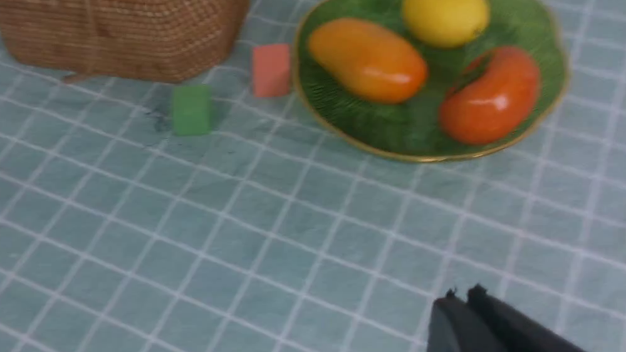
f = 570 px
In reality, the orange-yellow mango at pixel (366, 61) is 6.8 cm wide.
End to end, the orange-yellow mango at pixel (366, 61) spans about 11.9 cm.
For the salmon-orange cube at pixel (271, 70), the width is 3.7 cm.
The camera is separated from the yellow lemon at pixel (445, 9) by 54.6 cm.
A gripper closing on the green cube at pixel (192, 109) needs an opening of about 3.8 cm.
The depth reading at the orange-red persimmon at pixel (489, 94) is 47.7 cm.
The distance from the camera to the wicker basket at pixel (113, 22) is 56.7 cm.
